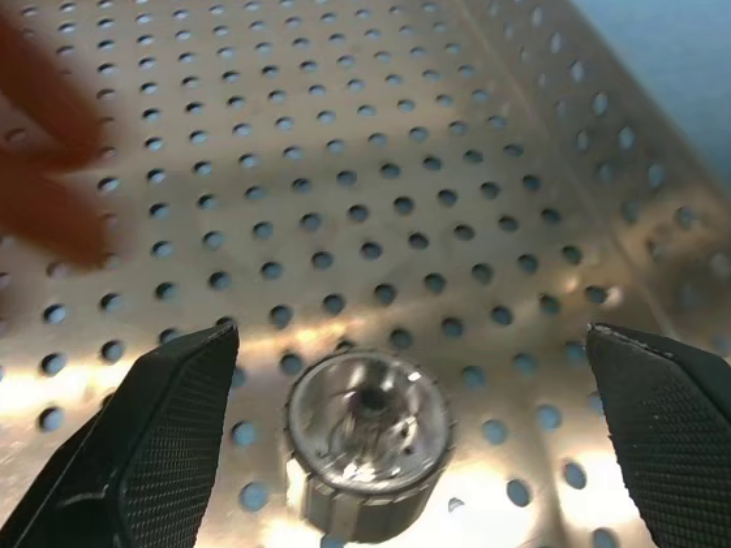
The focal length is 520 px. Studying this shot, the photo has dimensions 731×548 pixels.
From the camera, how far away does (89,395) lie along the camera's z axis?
149mm

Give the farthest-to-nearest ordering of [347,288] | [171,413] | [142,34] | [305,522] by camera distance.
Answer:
[142,34] → [347,288] → [305,522] → [171,413]

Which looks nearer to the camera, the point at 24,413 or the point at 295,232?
the point at 24,413

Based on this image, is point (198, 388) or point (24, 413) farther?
point (24, 413)

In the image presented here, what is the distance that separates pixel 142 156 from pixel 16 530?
6.83 inches

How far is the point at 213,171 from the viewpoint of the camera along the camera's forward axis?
0.201 m

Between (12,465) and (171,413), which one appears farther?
(12,465)

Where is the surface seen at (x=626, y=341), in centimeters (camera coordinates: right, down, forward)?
(4.5, 1.2, 9.0)

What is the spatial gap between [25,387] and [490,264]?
15.3 centimetres

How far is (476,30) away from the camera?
0.251m

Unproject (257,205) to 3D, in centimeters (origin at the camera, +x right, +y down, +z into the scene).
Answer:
(-4.1, -2.6, 19.3)

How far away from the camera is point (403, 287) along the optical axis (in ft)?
0.583

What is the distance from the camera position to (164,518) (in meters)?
0.066

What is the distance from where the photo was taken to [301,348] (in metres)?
0.163

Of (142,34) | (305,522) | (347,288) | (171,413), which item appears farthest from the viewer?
(142,34)

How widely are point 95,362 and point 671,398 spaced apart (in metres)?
0.150

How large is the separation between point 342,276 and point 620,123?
0.390 ft

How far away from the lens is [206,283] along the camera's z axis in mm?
174

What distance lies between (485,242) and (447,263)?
0.017m

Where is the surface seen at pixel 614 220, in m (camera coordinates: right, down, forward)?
(0.091, -0.020, 0.191)

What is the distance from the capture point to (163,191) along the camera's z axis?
0.193 meters

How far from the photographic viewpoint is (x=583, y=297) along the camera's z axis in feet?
0.586

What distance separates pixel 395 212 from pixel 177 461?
139mm
